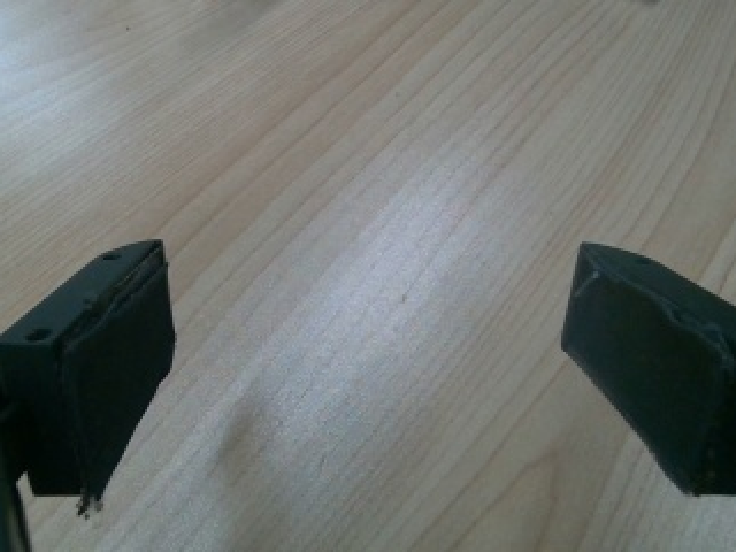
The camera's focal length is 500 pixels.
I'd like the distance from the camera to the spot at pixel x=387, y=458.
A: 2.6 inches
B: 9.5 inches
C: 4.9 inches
C
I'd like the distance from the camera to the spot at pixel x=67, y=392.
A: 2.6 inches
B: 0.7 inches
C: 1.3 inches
A
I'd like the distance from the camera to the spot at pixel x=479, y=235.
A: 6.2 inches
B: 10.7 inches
A
